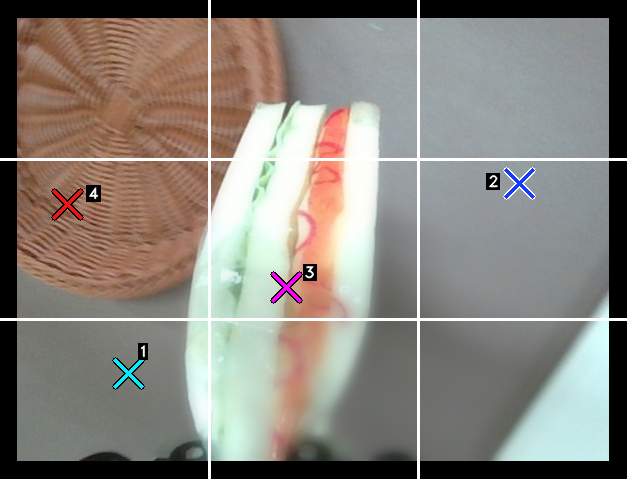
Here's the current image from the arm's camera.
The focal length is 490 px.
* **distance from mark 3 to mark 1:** 363 mm.
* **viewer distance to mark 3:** 139 mm.
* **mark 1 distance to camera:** 444 mm.
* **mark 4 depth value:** 423 mm.
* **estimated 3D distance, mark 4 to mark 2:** 370 mm.
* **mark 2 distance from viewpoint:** 361 mm.
